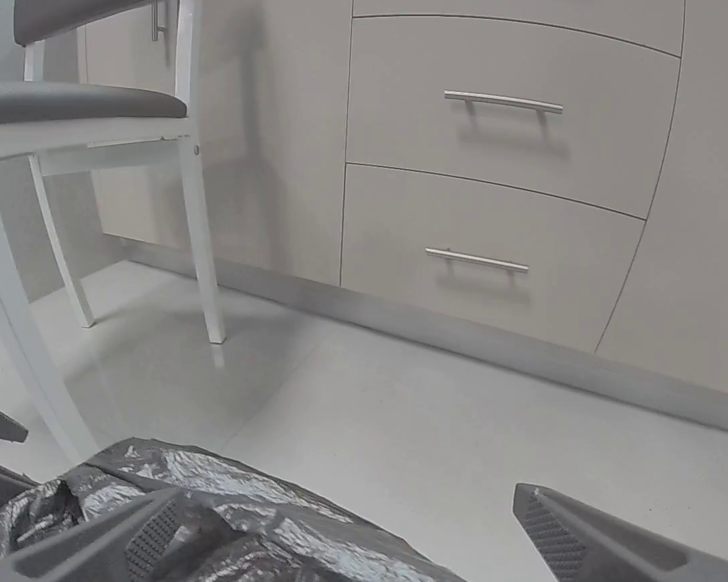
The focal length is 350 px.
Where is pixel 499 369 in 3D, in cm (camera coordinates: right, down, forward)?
(26.3, 14.9, 64.0)

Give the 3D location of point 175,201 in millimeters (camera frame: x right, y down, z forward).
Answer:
(-428, -212, 722)

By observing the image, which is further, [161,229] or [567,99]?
[161,229]

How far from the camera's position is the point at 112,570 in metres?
0.048

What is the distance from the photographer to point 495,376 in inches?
24.42

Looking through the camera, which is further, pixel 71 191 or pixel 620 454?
pixel 71 191

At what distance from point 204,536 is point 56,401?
0.806 feet

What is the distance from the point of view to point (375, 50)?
454mm

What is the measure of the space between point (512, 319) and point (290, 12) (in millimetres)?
610

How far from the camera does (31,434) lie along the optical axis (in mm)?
370

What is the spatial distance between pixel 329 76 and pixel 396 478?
23.23 inches

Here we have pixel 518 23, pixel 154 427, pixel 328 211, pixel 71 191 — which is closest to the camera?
pixel 518 23

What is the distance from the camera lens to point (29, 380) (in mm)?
211

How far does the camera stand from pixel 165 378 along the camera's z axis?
53.8 centimetres

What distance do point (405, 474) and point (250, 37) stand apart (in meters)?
0.728

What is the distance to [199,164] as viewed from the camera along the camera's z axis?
0.499m

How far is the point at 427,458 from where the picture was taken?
446 millimetres

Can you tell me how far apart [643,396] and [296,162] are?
76.9 cm

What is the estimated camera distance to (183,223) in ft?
2.430

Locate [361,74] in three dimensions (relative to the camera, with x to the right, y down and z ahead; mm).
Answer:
(0, -324, 476)

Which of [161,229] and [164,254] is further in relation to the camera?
[164,254]

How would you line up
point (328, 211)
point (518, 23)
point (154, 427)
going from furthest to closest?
1. point (328, 211)
2. point (154, 427)
3. point (518, 23)

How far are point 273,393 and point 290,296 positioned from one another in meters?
0.289
